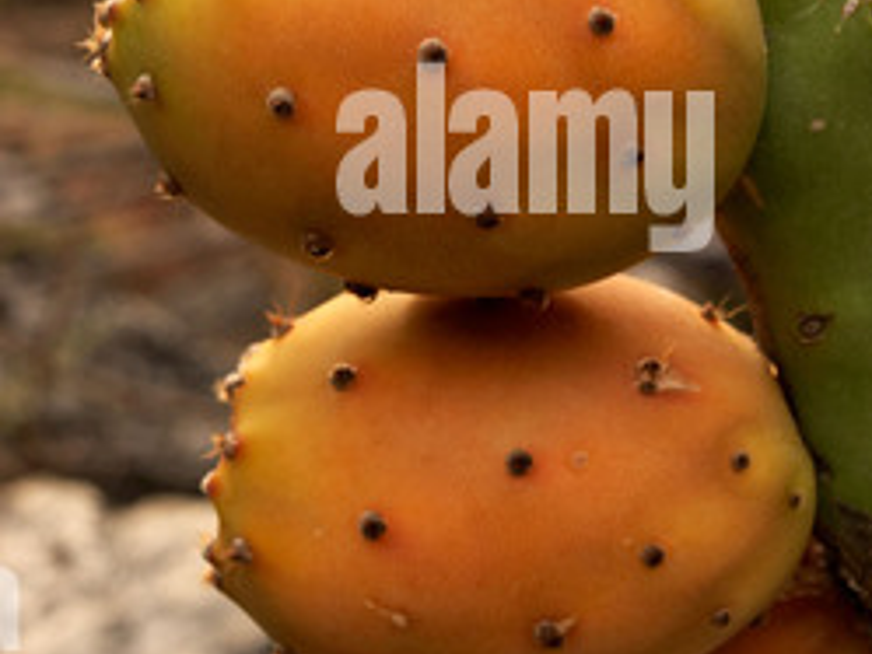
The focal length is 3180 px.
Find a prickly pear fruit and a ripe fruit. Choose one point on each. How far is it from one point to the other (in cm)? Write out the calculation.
Prickly pear fruit: pixel (443, 15), depth ≈ 34.2 cm
Ripe fruit: pixel (509, 494), depth ≈ 36.2 cm
Difference across the image ≈ 5.4 cm
Depth difference = 36.2 - 34.2 = 2.0 cm
Distance = sqrt(difference across the image^2 + depth difference^2) = sqrt(5.4^2 + 2.0^2) = 5.8 cm
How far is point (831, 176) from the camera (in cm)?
38.2
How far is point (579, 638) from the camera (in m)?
0.364
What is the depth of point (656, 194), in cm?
35.5
